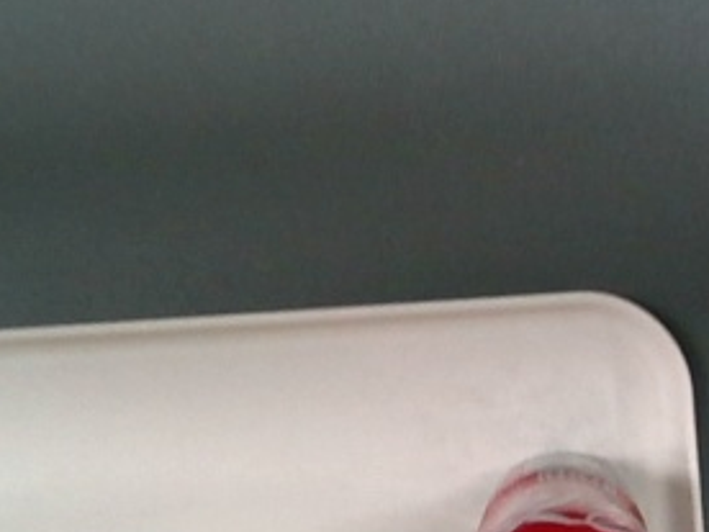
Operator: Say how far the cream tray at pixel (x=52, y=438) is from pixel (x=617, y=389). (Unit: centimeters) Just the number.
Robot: 19.2
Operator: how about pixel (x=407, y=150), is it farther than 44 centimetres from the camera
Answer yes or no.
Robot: no
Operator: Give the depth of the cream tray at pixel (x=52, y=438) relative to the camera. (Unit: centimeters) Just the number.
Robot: 35.4
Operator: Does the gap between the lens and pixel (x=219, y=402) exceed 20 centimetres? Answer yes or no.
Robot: yes
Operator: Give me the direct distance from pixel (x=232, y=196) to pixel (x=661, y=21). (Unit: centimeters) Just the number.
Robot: 16.2
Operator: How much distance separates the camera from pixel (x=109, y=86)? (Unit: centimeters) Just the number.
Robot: 36.2
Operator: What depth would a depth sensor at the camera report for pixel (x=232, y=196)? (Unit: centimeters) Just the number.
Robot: 35.2
